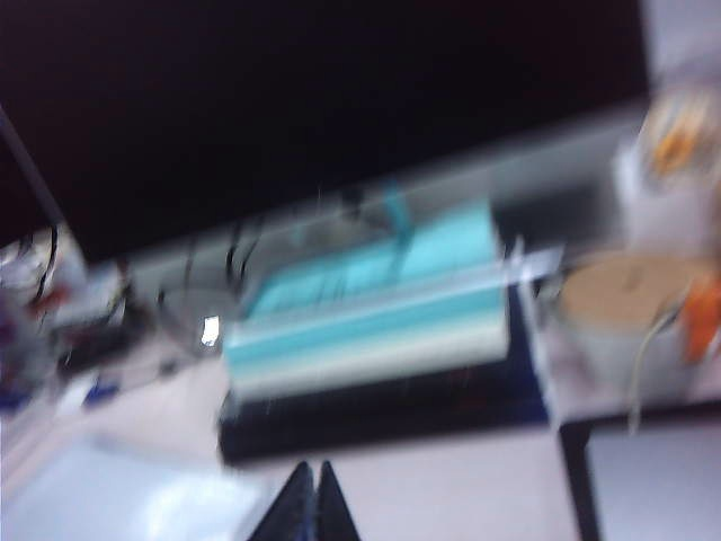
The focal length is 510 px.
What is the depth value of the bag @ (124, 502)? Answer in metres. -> 0.477 metres.
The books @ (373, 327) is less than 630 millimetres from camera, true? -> yes
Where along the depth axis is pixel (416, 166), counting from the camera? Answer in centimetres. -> I'd say 42.8 centimetres.
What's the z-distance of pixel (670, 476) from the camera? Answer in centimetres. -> I'd say 29.4 centimetres.
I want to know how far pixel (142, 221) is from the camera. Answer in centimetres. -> Roughly 48.3 centimetres.
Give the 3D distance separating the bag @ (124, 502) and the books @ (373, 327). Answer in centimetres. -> approx 28.8 centimetres
